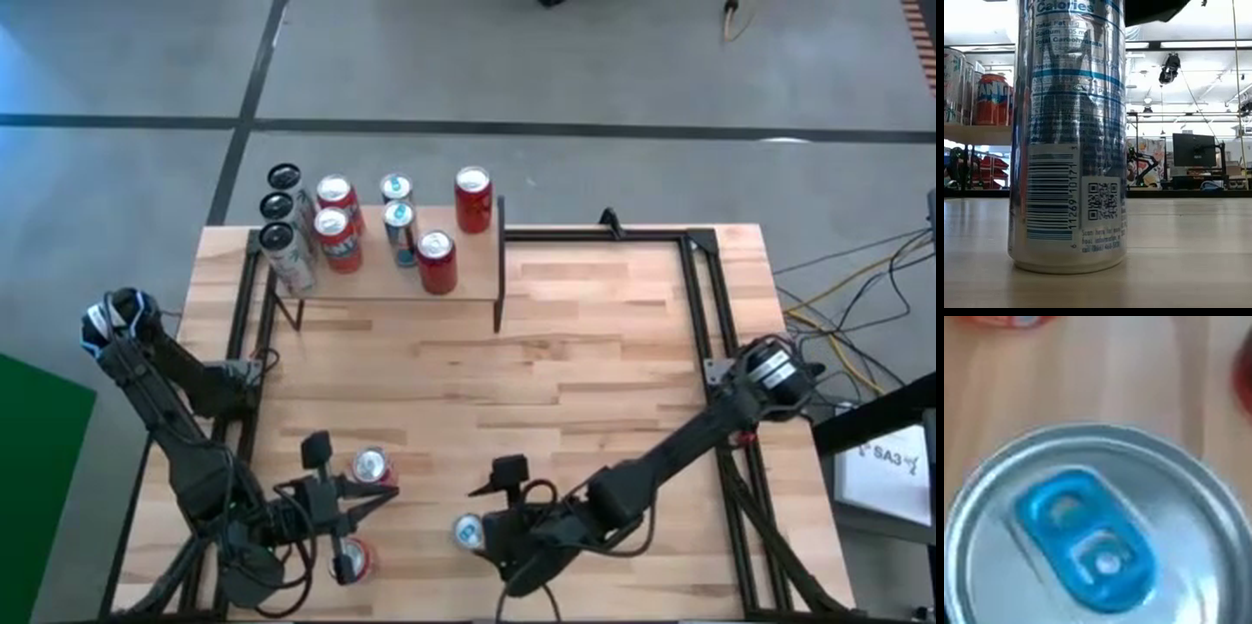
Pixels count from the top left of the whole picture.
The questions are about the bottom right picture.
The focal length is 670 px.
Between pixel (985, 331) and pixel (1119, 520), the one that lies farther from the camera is pixel (985, 331).
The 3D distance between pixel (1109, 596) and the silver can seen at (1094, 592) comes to 0.2 centimetres.
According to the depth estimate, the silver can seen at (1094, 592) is 10.3 centimetres from the camera.
